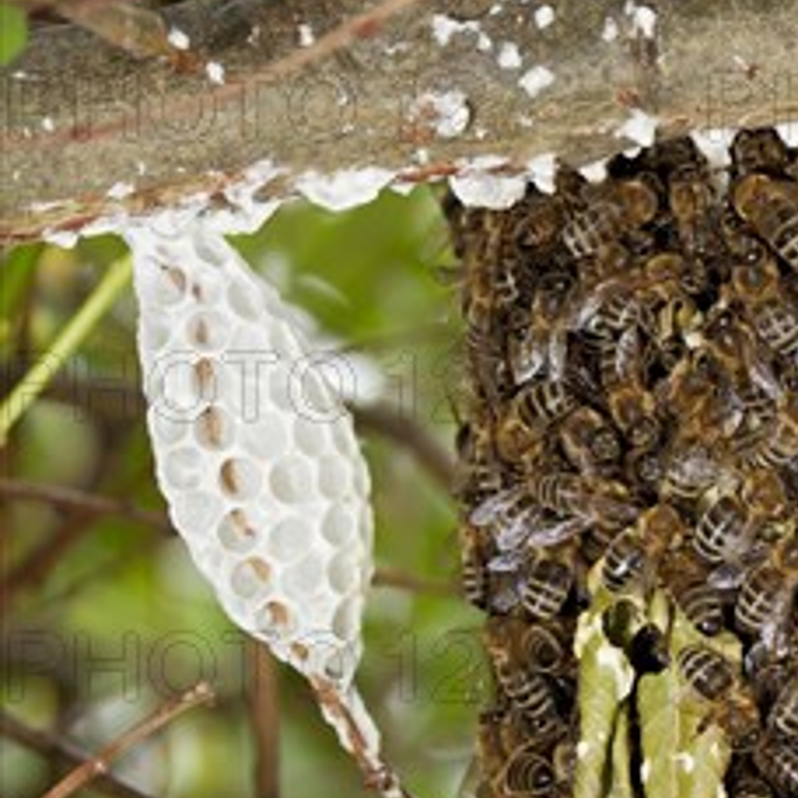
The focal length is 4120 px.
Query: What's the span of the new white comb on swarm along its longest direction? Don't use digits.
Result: Five centimetres.
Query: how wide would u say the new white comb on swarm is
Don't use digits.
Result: Two centimetres.
